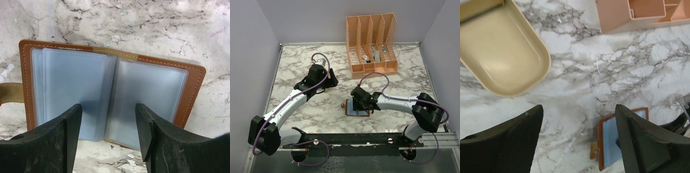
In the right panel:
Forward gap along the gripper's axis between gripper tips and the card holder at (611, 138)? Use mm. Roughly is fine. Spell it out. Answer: Forty-one millimetres
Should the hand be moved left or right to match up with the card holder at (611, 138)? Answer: Right
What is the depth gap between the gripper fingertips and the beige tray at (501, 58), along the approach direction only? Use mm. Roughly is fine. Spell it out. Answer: One hundred fourteen millimetres
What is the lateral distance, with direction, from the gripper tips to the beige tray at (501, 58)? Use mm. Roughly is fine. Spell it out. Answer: One hundred twenty-seven millimetres left
